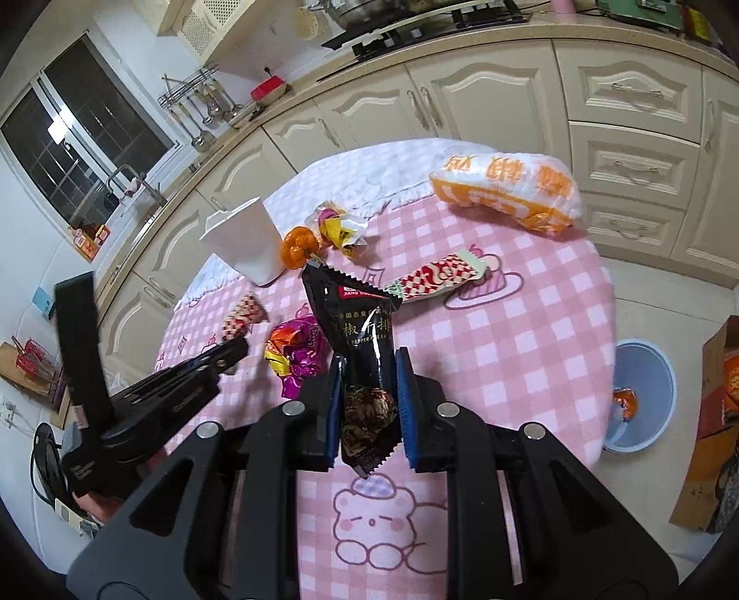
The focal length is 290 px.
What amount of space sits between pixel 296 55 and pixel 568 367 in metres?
1.88

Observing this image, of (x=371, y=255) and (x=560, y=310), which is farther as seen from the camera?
(x=371, y=255)

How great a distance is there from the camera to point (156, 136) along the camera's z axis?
1204mm

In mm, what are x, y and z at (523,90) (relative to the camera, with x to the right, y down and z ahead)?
(373, -475, 505)

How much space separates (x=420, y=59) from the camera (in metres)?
0.57

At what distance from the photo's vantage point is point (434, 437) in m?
0.07

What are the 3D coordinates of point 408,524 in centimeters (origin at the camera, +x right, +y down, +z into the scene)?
(2.0, 12.8, 11.0)

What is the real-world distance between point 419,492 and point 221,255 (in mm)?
300

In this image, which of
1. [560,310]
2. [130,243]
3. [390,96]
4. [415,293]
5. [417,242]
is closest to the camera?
[560,310]

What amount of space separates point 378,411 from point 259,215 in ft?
0.74

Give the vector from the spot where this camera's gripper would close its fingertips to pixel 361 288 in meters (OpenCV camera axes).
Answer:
(-0.006, -0.035, 0.001)

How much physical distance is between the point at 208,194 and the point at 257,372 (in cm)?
108.8

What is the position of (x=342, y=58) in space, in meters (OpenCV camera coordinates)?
(-0.156, -1.205, 1.168)

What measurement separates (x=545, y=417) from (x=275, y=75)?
6.896 feet

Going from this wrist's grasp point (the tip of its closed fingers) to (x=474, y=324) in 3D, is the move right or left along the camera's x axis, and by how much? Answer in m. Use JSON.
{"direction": "right", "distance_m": 0.062}

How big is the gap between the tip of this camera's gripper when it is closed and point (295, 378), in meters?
0.07

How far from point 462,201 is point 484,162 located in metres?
0.04

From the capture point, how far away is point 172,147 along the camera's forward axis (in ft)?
4.26

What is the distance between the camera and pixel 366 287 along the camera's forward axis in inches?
5.18

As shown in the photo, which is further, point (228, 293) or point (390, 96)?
point (390, 96)

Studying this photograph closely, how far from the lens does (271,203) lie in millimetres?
452

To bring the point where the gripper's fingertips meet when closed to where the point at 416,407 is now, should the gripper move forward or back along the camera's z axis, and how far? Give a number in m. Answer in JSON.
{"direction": "back", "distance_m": 0.049}

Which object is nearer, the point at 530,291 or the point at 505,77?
the point at 530,291

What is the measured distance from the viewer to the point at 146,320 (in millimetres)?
886

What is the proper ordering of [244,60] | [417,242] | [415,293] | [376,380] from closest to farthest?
1. [376,380]
2. [415,293]
3. [417,242]
4. [244,60]

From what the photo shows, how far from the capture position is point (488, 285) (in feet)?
0.58

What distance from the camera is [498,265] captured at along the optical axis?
182mm
